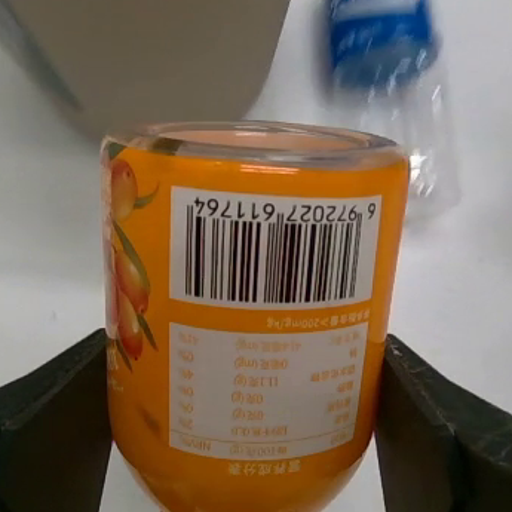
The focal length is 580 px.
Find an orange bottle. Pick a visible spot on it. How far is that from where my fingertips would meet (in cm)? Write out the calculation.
Where the fingertips would meet: at (245, 345), depth ≈ 14.9 cm
Orange bottle: at (253, 233), depth ≈ 9.2 cm
Ahead = object depth - fingertip depth = 9.2 - 14.9 = -5.7 cm
Right of the fingertips ≈ 0.3 cm
Down from the fingertips ≈ -2.4 cm
Distance = sqrt(ahead^2 + right^2 + down^2) = sqrt((-5.7)^2 + 0.3^2 + (-2.4)^2) = 6.2 cm
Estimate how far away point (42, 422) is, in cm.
9.5
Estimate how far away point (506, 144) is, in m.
0.40
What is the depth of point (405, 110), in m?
0.40
